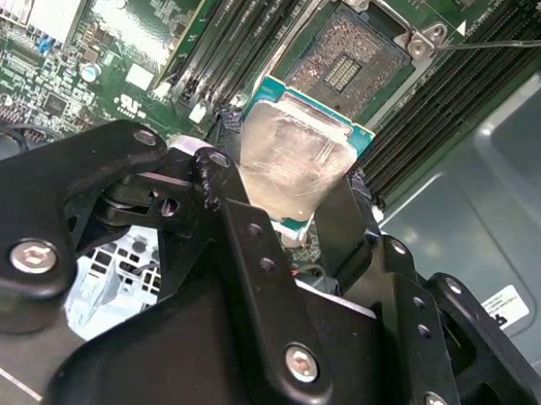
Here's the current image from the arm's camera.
### Depth to pixel column 428, row 146, please. I need it in mm. A rough figure will do. Just the number.
260

### What is the depth value of pixel column 518, row 37 in mm? A rough figure will do. Just the number.
219

### Give the depth of pixel column 43, row 33 relative to the camera. I need it in mm. A rough figure will do. Just the number.
213

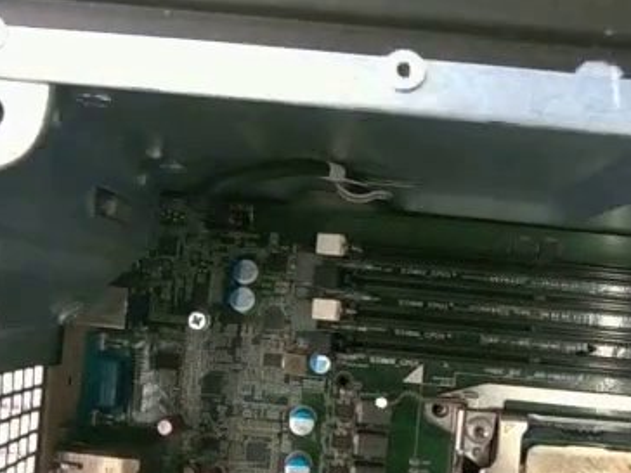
### Depth to pixel column 52, row 144, please. I need it in mm. A rough figure will do. Just the number.
116

### What is the depth value of pixel column 182, row 177 in mm? A rough figure will do. Just the number.
186

### Give the depth of pixel column 593, row 96 relative to the camera. I need it in mm. A rough figure will do. Just the number.
81

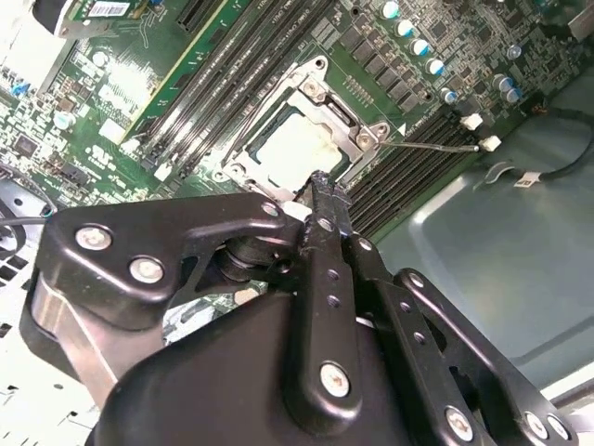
### Depth to pixel column 351, row 129, please. I need it in mm. A rough figure will do. Just the number.
227

### What is the depth value of pixel column 581, row 243 in mm? A rough figure will do. Just the number.
163

### Give the depth of pixel column 233, row 225 relative to the camera. I need it in mm. A rough figure will do. Just the number.
97

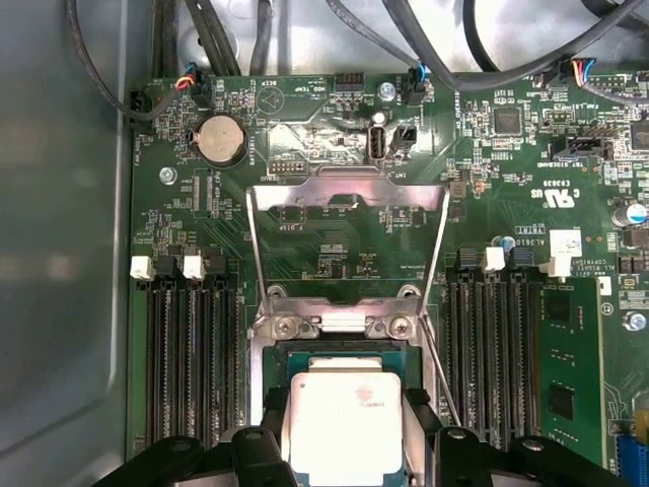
### Depth to pixel column 149, row 101, please. I need it in mm. A rough figure will do. Just the number.
171

### What is the depth value of pixel column 435, row 324 in mm? A rough figure will do. Just the number.
165

### Give the depth of pixel column 248, row 436 relative to the camera. I need it in mm. A rough figure will do. Just the number.
109

